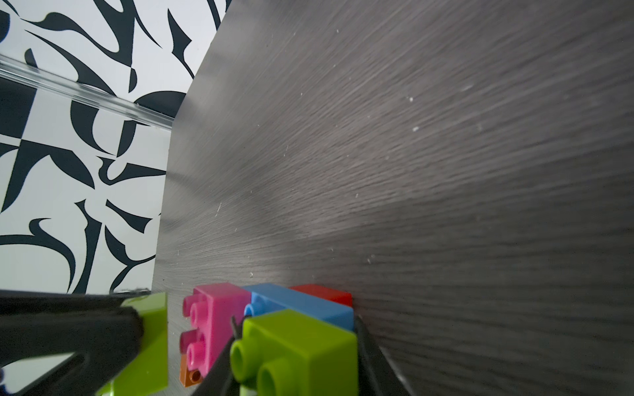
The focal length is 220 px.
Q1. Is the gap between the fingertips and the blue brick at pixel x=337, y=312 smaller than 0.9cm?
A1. no

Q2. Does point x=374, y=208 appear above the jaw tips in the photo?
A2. Yes.

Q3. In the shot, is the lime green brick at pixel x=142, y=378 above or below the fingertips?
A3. In the shot, the lime green brick at pixel x=142, y=378 is below the fingertips.

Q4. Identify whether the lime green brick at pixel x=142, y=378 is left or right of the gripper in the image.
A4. The lime green brick at pixel x=142, y=378? left.

